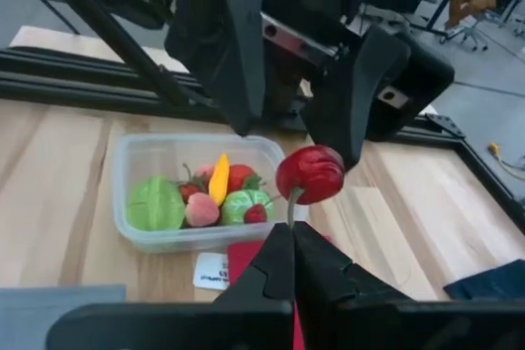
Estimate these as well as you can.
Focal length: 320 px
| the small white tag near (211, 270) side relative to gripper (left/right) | left |
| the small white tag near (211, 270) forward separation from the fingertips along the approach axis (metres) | 0.15 |
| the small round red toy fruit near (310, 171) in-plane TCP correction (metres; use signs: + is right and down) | (+0.01, -0.02) |
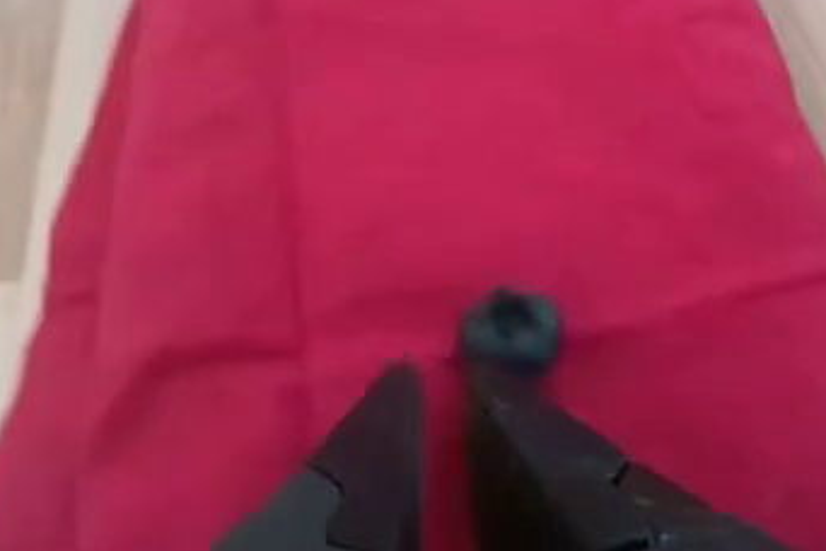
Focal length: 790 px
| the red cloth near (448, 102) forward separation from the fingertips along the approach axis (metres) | 0.05 |
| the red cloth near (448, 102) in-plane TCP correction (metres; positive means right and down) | (+0.00, -0.03) |
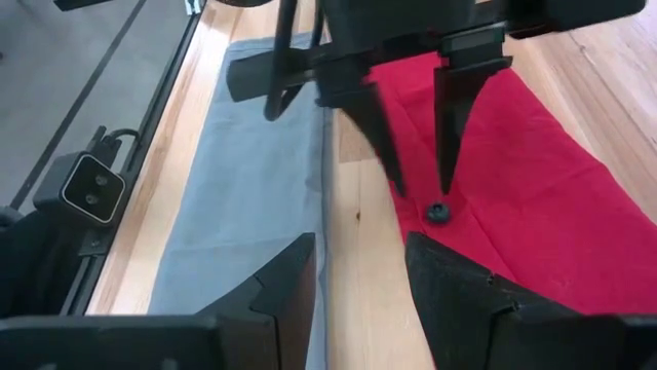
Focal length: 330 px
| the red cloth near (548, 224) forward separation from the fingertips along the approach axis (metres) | 0.08 |
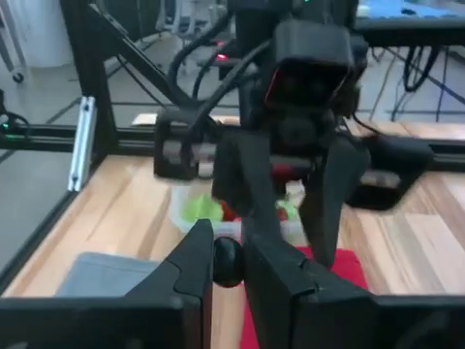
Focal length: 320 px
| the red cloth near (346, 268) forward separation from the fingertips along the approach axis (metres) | 0.17 |
